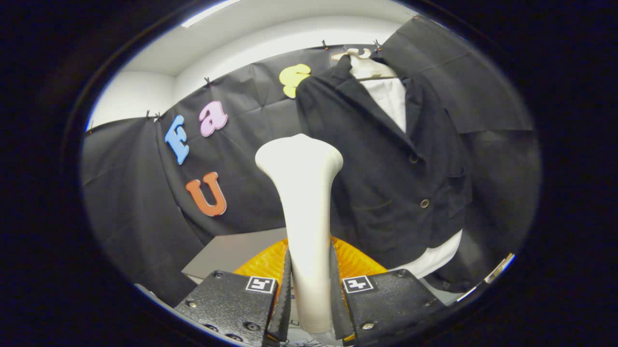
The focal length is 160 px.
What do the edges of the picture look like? Very dark, with a rounded black border.
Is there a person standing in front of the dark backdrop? No, nobody is visible.
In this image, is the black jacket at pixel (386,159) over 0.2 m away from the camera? Yes
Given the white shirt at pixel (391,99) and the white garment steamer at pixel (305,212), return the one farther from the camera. The white shirt
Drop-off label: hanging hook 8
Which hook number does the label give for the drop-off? 8
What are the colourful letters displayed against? A black fabric backdrop.
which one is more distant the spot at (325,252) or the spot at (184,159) The spot at (184,159)
